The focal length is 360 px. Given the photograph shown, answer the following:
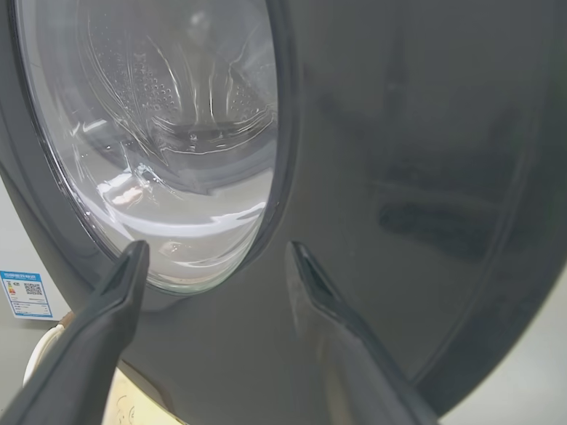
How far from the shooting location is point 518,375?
28.33 inches

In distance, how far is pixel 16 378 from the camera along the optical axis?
487 mm

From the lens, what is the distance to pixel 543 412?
2.187 feet

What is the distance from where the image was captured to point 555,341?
815mm

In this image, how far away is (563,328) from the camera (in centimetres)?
84.9
